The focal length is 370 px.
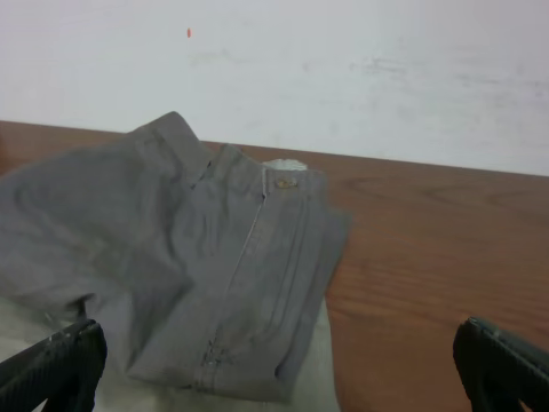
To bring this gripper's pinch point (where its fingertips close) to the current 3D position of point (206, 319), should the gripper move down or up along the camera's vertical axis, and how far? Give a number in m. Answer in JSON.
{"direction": "down", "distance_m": 0.042}

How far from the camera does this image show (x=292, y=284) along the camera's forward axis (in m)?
0.27

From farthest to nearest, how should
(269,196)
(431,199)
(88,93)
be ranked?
(88,93) > (431,199) > (269,196)

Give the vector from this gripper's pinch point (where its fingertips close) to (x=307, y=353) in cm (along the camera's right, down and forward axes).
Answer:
(2.1, 6.6, 15.5)

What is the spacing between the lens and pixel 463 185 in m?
0.55

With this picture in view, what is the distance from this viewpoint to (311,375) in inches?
9.54

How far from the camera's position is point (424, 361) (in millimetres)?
287

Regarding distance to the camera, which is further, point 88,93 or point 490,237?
point 88,93

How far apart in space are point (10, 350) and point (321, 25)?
1.670ft

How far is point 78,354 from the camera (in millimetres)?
84

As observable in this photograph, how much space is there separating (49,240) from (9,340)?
0.217ft

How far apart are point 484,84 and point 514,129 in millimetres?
94

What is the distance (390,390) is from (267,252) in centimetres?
13.5

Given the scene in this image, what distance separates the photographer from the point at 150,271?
0.29 metres

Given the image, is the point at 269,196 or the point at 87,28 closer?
the point at 269,196

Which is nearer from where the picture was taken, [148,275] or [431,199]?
[148,275]

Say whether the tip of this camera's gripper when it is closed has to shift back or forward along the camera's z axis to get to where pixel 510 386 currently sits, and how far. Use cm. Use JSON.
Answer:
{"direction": "back", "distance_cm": 2.2}

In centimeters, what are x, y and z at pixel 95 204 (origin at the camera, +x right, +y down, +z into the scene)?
(-14.8, -0.1, 30.9)

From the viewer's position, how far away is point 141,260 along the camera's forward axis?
11.49 inches

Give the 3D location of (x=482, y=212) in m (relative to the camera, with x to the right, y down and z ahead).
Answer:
(0.278, 0.008, 0.489)

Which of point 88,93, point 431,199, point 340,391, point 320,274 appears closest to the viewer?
point 340,391

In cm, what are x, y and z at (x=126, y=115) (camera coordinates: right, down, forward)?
(-24.7, -15.2, 62.4)

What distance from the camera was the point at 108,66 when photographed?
1.925 ft

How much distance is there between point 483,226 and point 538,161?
0.23m

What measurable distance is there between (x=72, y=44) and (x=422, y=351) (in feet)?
2.07

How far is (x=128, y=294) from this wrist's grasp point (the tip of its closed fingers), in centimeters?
19.1

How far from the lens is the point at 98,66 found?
58.8 centimetres
